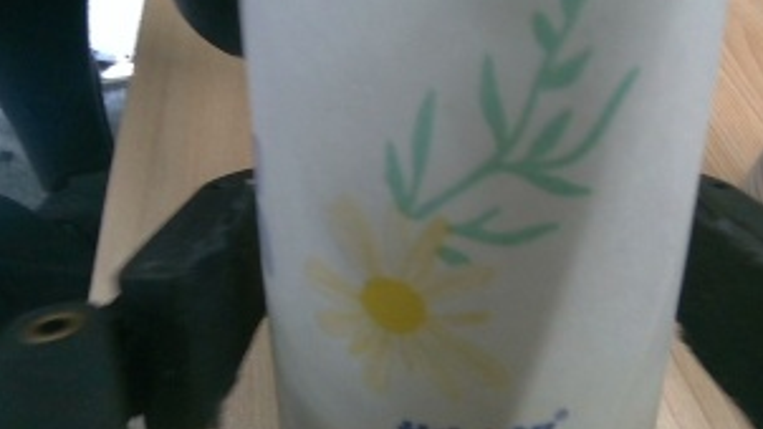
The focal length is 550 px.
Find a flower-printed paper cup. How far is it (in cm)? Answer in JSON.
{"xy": [483, 6], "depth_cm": 4.9}
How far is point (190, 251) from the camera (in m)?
0.07
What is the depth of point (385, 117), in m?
0.05
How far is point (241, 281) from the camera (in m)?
0.08
